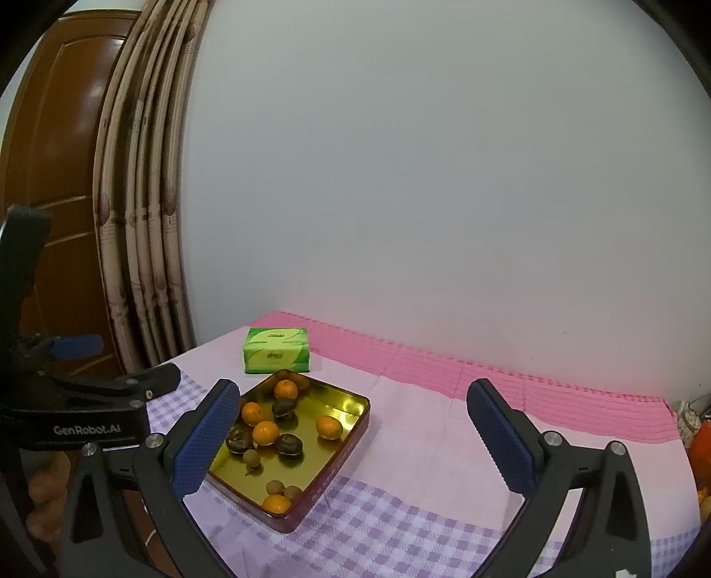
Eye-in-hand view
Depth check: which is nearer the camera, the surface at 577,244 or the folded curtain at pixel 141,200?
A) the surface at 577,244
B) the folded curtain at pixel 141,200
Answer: A
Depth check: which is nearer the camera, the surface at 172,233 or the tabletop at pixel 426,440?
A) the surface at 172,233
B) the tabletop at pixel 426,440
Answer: B
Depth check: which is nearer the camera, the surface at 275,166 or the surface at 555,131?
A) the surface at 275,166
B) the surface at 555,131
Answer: B
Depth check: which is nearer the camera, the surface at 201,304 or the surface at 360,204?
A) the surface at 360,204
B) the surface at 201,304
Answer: A
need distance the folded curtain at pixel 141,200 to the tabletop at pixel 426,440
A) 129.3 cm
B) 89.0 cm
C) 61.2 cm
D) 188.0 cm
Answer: A
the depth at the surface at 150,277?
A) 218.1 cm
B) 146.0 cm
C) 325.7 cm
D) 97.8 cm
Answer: D
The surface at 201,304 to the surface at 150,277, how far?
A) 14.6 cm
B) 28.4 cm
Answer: B
